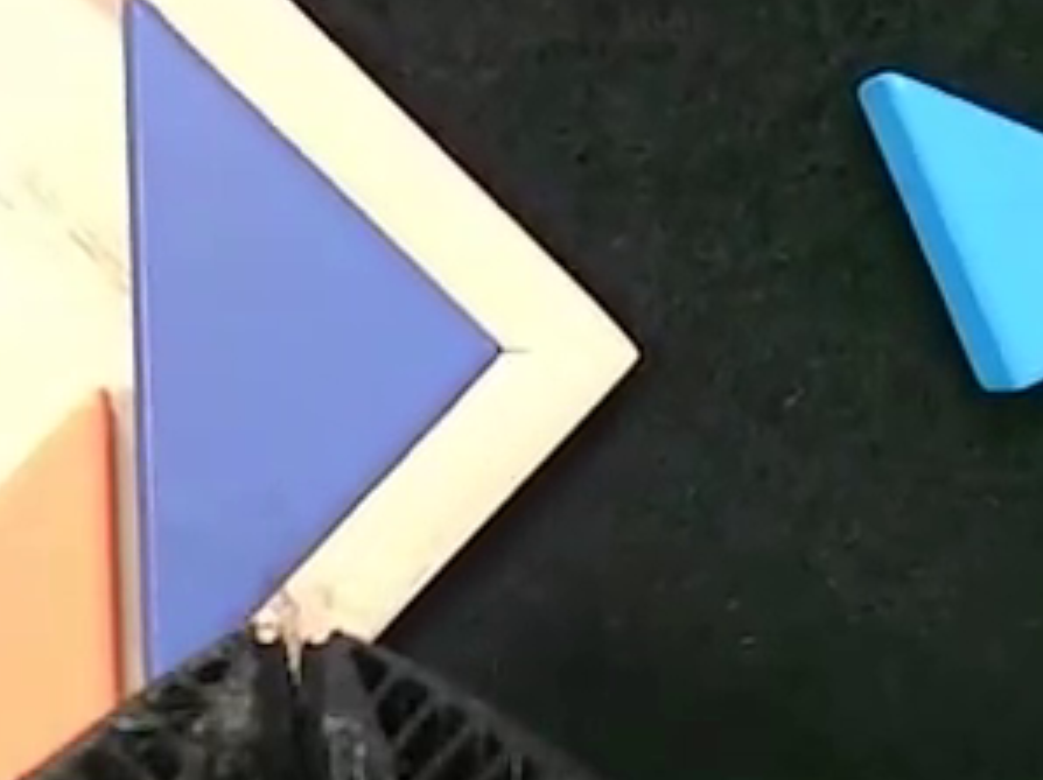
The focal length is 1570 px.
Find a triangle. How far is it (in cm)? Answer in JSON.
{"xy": [306, 351], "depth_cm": 14.8}
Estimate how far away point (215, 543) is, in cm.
14.7
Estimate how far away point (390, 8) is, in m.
0.152
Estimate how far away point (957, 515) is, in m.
0.161
